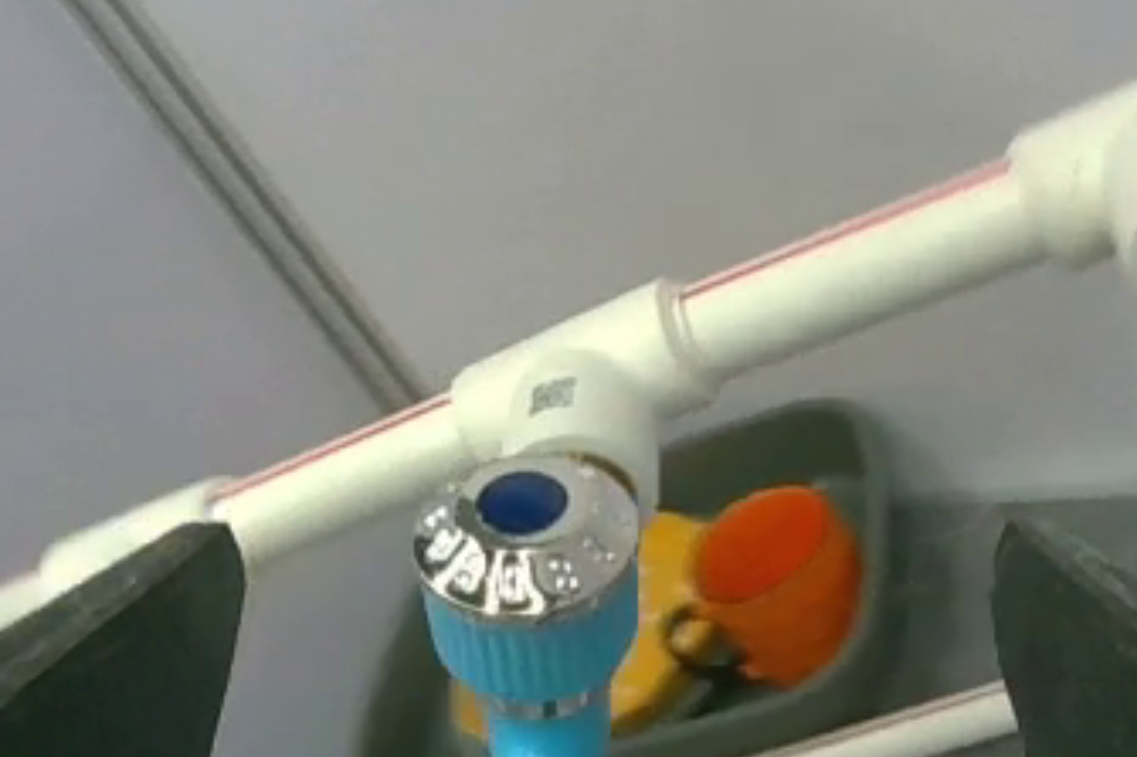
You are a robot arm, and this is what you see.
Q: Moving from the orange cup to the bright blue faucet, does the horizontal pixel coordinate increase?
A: no
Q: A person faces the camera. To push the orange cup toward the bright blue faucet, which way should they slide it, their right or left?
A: right
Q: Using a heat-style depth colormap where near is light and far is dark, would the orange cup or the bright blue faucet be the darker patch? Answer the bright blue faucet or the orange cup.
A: the orange cup
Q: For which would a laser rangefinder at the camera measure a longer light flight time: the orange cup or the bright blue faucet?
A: the orange cup
